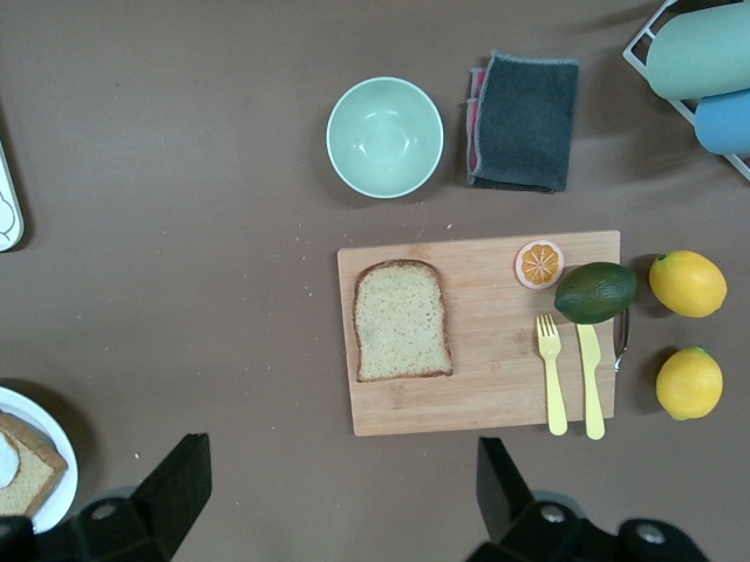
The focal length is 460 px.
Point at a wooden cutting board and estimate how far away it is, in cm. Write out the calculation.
Location: (493, 389)
Edge pixels: (478, 240), (491, 427)
Apparent span = sqrt((491 - 478)**2 + (427 - 240)**2) = 187 px
Physical span ~ 23.7 cm
Depth = focal length * physical span / apparent span = 460 * 23.7 / 187 = 58.3 cm
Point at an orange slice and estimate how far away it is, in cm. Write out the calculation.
Location: (540, 262)
Edge pixels: (515, 264), (563, 264)
Apparent span = 563 - 515 = 48 px
Physical span ~ 5.6 cm
Depth = focal length * physical span / apparent span = 460 * 5.6 / 48 = 53.7 cm
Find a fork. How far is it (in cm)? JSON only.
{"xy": [551, 345], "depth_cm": 53.7}
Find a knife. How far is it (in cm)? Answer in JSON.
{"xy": [587, 336], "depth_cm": 54.1}
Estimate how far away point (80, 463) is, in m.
0.60
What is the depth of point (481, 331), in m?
0.55
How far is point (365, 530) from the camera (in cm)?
61.8
